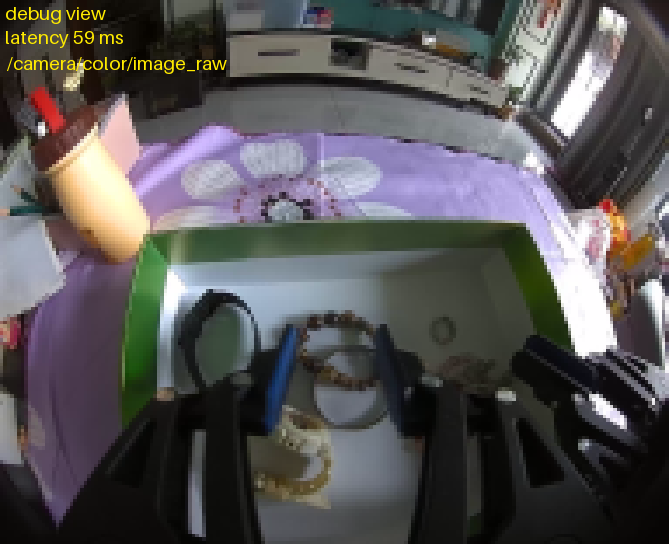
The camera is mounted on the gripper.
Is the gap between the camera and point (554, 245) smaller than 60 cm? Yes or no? Yes.
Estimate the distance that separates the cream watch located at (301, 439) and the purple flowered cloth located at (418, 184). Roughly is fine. It's about 28 cm.
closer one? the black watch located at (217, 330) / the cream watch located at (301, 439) The cream watch.
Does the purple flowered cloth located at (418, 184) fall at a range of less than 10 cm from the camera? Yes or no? No.
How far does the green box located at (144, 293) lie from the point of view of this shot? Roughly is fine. It's about 11 cm away.
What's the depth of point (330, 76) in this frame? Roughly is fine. About 131 cm.
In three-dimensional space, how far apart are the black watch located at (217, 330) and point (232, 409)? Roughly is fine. Best guess: 12 cm.
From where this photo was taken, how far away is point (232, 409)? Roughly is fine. The depth is 6 cm.
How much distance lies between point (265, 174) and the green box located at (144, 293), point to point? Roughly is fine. About 18 cm.
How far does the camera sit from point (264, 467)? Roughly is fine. It's roughly 12 cm from the lens.
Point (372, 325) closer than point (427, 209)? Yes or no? Yes.
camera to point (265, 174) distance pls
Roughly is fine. Close to 26 cm.
